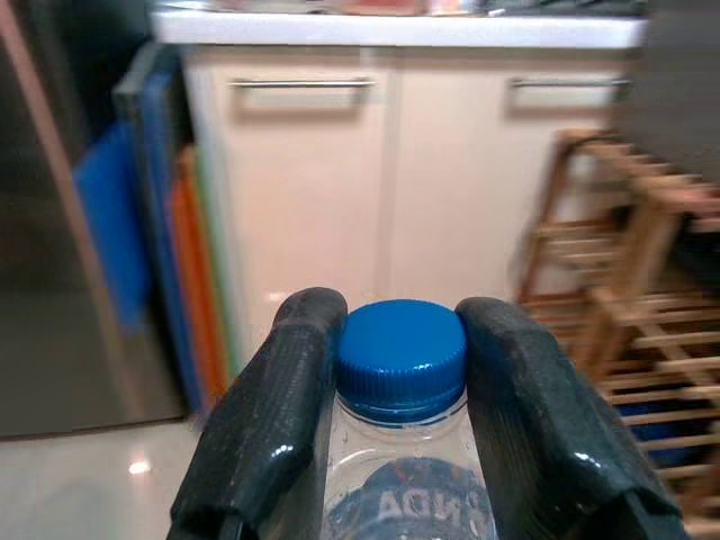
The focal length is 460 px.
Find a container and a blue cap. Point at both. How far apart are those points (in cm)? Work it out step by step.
Container: pixel (416, 399), depth ≈ 8.2 cm
Blue cap: pixel (401, 366), depth ≈ 8.2 cm
Difference across the image ≈ 0.7 cm
Depth difference = 8.2 - 8.2 = 0.0 cm
Distance = sqrt(difference across the image^2 + depth difference^2) = sqrt(0.7^2 + 0.0^2) = 0.7 cm
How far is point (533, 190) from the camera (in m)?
0.82
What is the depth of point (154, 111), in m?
0.59
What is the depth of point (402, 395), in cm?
8.1
